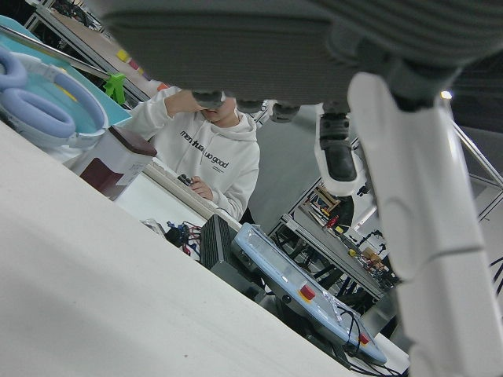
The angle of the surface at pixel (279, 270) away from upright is 88 degrees.
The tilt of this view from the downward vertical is 83 degrees.
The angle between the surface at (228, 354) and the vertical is 90 degrees.
